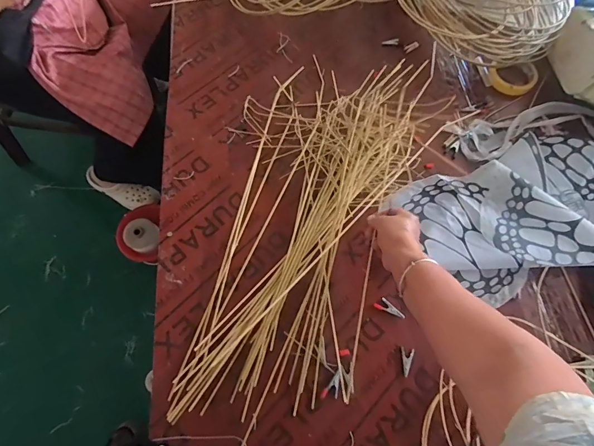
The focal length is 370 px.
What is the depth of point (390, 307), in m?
0.57
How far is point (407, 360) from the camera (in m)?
0.54
